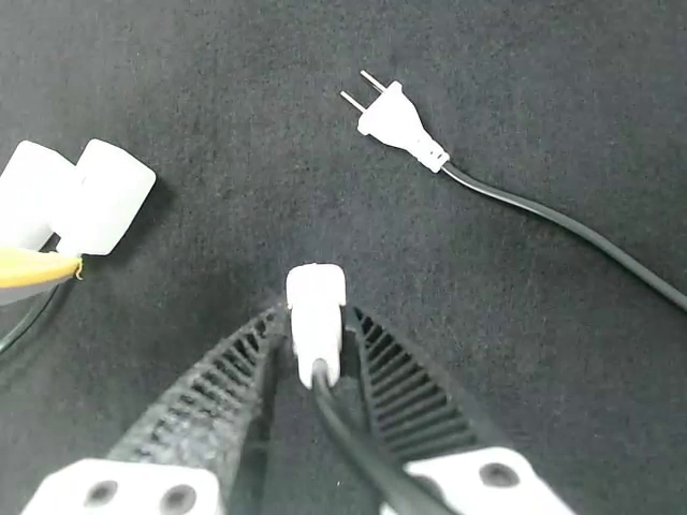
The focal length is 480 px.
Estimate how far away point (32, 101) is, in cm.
25.5
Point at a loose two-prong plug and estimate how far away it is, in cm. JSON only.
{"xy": [396, 122], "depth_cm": 20.6}
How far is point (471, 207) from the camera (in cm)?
20.0
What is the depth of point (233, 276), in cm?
21.8
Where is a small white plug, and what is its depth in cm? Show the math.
Position in the image: (317, 315)
Edge pixels: (291, 326), (341, 323)
Apparent size = √((341 - 291)² + (326 - 323)²) = 50 px
Actual size ≈ 1.3 cm
Depth = focal length · actual size / apparent size = 480 · 1.3 / 50 = 12.5 cm
